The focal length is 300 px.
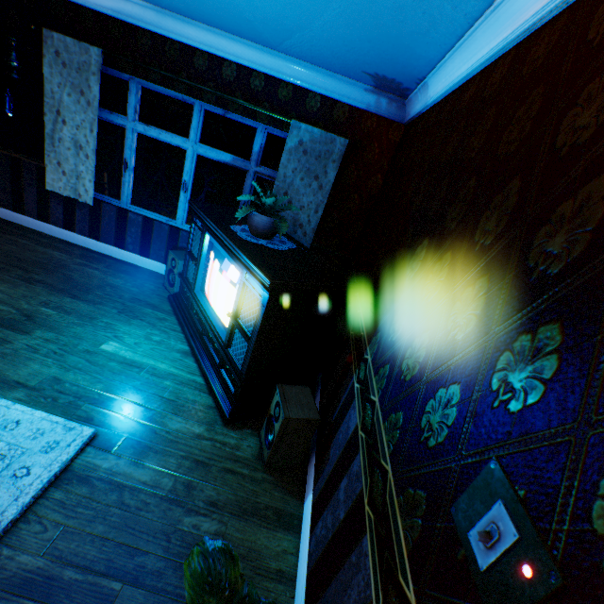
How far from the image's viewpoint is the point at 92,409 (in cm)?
239

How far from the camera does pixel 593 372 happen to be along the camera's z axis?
1.90ft

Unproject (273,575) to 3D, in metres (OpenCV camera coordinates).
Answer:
(-0.17, 1.65, 1.82)

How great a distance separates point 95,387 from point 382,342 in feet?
7.91

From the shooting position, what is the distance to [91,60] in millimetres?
3668

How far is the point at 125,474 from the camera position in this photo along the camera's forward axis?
205 centimetres

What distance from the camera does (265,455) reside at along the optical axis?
8.05ft

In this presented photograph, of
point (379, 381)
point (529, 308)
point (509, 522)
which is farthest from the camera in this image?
point (379, 381)

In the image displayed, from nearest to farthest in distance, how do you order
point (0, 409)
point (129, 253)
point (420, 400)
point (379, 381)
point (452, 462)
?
point (452, 462), point (420, 400), point (379, 381), point (0, 409), point (129, 253)

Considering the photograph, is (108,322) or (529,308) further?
(108,322)

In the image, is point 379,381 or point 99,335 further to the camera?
point 99,335

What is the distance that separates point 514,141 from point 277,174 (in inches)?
126

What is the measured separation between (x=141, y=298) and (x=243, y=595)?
3572 millimetres

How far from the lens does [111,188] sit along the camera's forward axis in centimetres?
927

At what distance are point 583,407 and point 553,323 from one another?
204 mm

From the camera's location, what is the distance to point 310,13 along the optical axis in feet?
7.58

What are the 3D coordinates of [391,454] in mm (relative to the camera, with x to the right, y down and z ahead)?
(367, 627, 1243)

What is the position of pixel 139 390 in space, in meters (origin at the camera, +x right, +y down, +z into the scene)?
(-1.45, 0.78, 2.69)

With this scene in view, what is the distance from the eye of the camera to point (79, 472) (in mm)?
1971

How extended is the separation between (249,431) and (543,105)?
2769 mm

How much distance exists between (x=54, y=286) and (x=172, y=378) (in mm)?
2057

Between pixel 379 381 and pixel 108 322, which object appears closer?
pixel 379 381

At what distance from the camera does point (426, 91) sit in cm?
276
